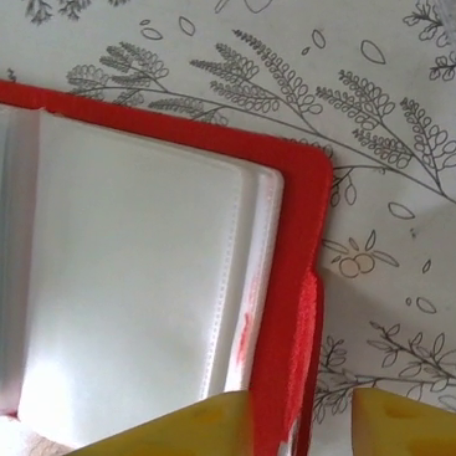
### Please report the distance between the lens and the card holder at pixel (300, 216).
Along the camera's viewing axis, the card holder at pixel (300, 216) is 12.0cm out.

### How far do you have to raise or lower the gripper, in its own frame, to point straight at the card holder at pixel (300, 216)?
For the arm to point straight at the card holder at pixel (300, 216), its up/down shift in the gripper's own frame is 2.3cm up.

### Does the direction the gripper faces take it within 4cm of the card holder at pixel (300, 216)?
yes

